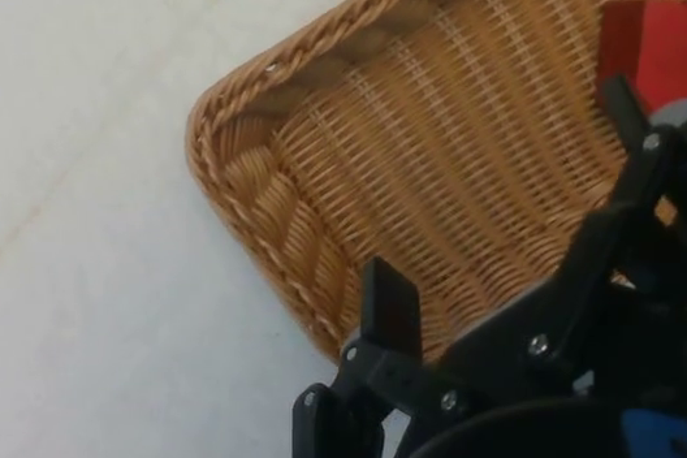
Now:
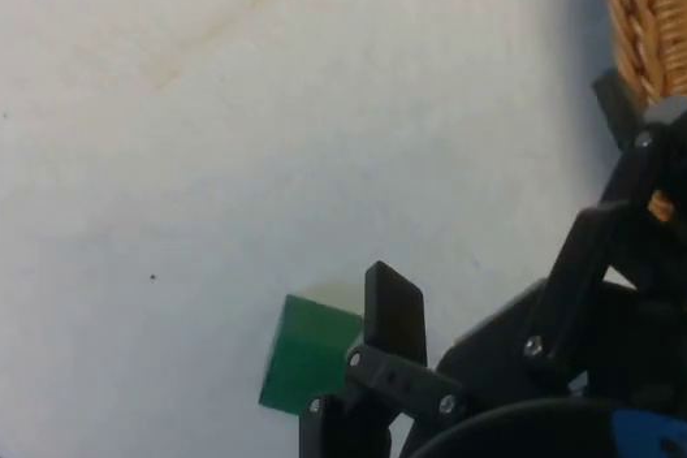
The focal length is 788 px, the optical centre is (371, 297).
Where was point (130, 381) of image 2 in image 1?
out of view
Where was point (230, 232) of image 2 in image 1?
out of view
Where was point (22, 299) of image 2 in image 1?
out of view
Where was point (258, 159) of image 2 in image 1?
[21, 411]
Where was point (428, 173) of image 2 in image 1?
[178, 381]
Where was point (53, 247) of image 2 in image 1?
out of view
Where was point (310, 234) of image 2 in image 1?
out of view
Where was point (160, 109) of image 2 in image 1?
out of view
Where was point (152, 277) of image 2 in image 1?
out of view
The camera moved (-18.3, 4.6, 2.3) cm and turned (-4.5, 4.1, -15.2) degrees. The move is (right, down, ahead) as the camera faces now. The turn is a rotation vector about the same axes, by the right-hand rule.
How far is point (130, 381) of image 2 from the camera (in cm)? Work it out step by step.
Same point in image 1: out of view, so can't triangulate
Depth by eye ~ 49.1 cm
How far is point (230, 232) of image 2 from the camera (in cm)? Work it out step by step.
Same point in image 1: out of view, so can't triangulate
Depth by eye ~ 45.1 cm
